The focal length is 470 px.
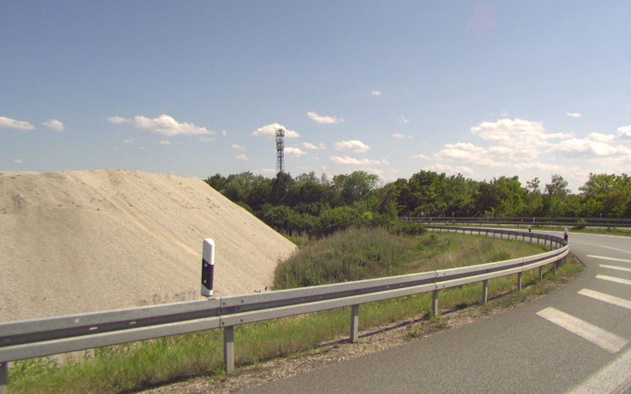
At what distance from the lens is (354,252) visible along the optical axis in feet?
128

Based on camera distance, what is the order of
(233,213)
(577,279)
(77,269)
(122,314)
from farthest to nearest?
(233,213) → (77,269) → (122,314) → (577,279)

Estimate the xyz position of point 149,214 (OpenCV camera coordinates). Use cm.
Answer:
(-1213, 124, 3495)

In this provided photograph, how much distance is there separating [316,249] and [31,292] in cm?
2336

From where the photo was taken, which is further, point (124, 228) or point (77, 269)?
point (124, 228)

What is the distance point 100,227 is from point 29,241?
400 cm

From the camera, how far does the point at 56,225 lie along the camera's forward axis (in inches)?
1081

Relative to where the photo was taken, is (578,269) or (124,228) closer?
(578,269)

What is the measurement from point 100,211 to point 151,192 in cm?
958

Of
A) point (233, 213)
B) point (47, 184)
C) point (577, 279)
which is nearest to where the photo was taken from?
point (577, 279)

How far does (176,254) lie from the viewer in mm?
31704

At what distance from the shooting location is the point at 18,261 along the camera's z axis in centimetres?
2428

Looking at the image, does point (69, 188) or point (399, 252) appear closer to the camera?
point (69, 188)

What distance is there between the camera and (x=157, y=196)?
40.3 meters

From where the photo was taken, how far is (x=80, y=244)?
26928 mm

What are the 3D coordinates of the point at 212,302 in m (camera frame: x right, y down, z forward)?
(-6.27, 6.22, 28.71)

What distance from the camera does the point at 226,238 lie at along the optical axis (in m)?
41.2

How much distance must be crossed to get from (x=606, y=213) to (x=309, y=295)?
149ft

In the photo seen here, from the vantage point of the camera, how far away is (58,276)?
2431cm

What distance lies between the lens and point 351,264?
36.1 metres

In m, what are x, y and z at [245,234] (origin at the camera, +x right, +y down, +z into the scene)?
(-6.94, 3.65, 47.15)

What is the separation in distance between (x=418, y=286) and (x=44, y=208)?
27.4 m

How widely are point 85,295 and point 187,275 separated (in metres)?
6.90
